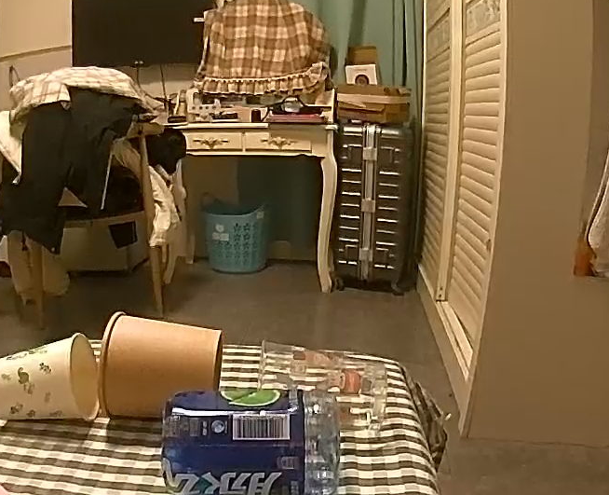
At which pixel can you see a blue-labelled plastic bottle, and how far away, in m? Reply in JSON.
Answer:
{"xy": [253, 450], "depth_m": 0.328}

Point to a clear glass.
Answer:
(328, 375)

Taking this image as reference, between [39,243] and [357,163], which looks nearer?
[39,243]

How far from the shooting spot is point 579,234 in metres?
1.217

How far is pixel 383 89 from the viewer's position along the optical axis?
2.421 metres

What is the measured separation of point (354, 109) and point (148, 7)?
3.869ft

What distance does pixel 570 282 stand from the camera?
124.3cm

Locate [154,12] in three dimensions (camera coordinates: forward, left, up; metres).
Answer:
(2.651, 0.698, 1.209)

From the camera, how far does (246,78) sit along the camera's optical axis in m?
2.546

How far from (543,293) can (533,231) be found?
147 millimetres

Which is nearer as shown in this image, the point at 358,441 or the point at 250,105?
the point at 358,441

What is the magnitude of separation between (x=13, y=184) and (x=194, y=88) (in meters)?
1.105

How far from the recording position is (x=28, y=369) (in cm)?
41.2

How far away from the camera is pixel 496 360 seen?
1.309 meters

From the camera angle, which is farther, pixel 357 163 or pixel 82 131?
pixel 357 163

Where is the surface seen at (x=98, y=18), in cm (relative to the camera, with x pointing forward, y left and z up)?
(266.8, 99.4, 123.0)

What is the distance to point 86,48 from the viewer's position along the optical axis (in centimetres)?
270.7

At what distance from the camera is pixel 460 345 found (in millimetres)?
1655

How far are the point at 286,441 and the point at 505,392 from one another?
3.740 feet
